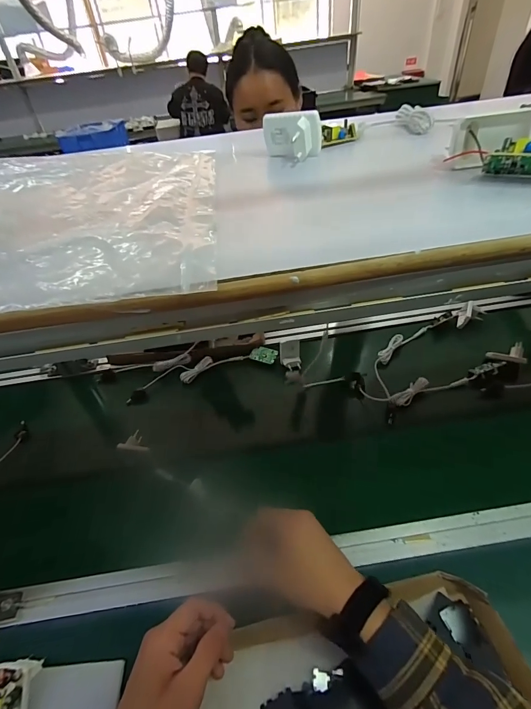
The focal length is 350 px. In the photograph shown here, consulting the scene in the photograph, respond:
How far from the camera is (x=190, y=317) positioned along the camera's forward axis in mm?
238

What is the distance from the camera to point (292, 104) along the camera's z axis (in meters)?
0.802

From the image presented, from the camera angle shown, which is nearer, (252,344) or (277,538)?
(277,538)

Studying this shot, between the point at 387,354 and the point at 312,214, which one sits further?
the point at 387,354

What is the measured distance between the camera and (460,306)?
0.741 metres

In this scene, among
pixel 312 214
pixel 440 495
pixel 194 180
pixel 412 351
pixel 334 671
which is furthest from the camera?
pixel 412 351

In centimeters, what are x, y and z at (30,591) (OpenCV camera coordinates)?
(-30.5, 30.7, 45.7)

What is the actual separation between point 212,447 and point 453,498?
47.3 centimetres

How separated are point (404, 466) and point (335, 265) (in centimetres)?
62.4

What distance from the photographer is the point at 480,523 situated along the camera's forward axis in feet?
1.515

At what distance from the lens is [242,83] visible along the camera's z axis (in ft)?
2.489

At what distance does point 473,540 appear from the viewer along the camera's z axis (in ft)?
1.469

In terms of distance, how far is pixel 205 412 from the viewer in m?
0.749

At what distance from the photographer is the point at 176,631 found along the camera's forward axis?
331 mm

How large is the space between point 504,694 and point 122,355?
2.441 ft

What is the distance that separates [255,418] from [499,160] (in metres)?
0.638

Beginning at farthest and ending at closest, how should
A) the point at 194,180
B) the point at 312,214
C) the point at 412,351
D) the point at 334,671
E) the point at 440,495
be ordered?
1. the point at 412,351
2. the point at 440,495
3. the point at 334,671
4. the point at 194,180
5. the point at 312,214

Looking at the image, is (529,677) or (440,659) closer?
(440,659)

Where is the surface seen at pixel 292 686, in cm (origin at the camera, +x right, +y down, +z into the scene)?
(2.7, 33.7, 35.8)

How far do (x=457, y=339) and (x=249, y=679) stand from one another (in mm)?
684

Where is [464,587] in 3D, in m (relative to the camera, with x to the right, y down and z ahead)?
(0.227, 0.265, 0.401)

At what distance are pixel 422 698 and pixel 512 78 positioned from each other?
130.4cm

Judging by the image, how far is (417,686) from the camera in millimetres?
295
